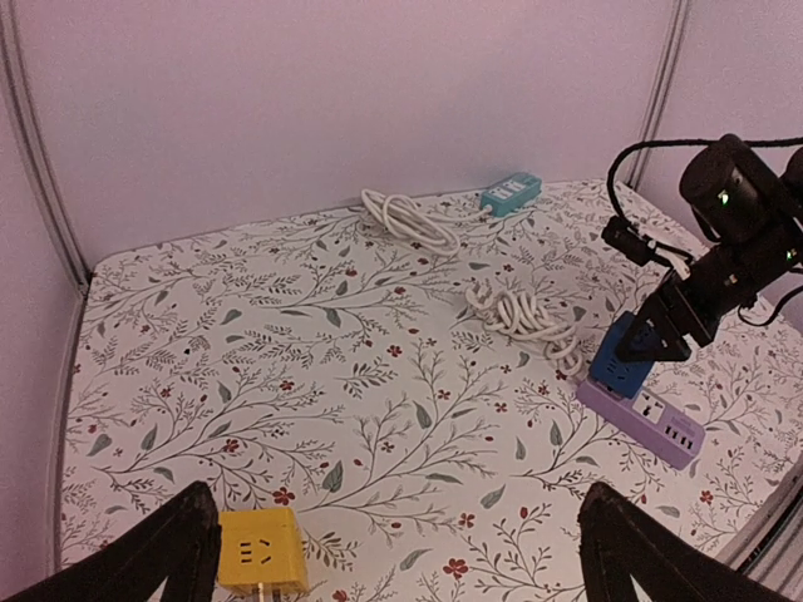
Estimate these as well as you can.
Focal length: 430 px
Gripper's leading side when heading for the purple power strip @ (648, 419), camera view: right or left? right
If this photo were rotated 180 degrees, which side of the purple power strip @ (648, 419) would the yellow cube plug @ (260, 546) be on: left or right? right
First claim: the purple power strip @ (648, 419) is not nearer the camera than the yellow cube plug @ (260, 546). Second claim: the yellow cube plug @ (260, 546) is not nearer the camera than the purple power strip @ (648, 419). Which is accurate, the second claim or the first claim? the first claim
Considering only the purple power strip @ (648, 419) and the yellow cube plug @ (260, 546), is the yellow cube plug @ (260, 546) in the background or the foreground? the foreground
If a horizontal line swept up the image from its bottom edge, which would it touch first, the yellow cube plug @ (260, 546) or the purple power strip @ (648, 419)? the yellow cube plug
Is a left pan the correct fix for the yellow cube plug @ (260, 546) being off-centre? yes
